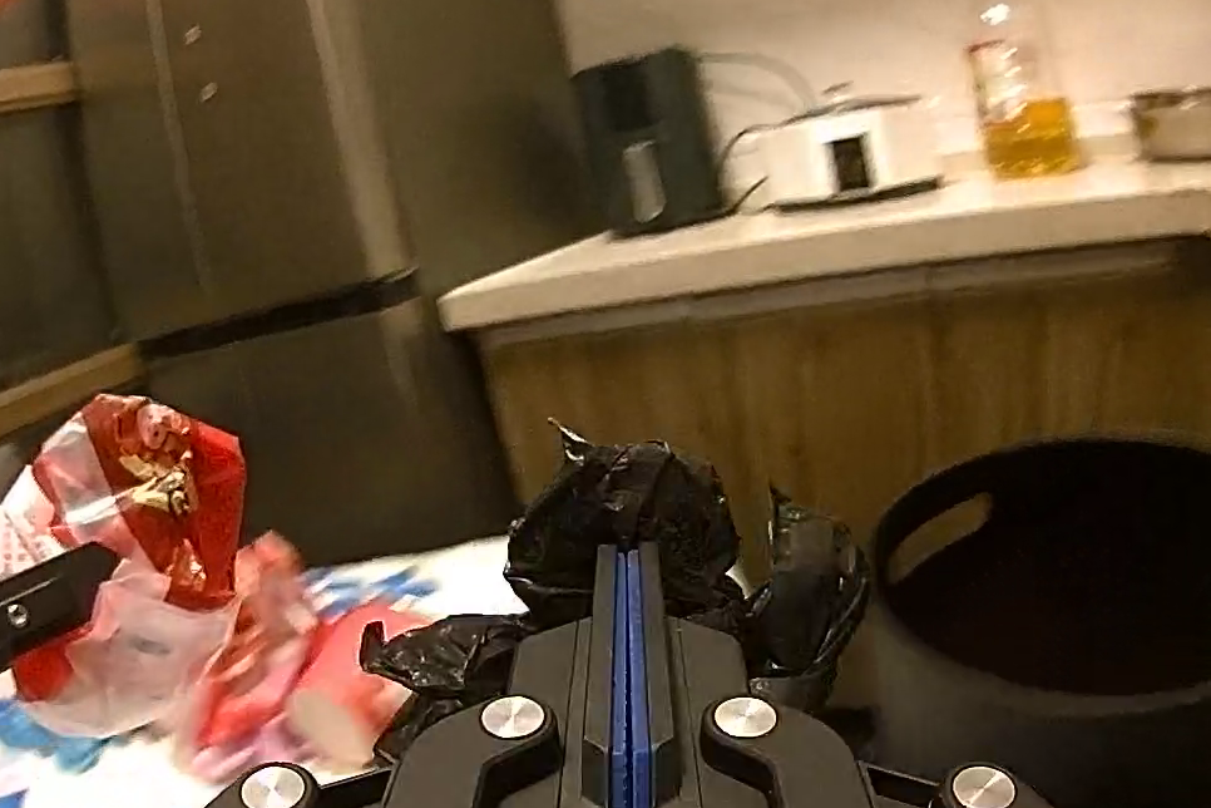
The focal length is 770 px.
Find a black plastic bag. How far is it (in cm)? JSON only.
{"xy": [629, 494], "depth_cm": 13.1}
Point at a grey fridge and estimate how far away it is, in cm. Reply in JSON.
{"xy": [330, 116], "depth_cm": 88.0}
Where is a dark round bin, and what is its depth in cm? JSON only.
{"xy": [1110, 636], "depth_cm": 36.3}
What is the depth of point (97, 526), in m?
0.170
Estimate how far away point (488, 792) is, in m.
0.071
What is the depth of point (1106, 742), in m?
0.192
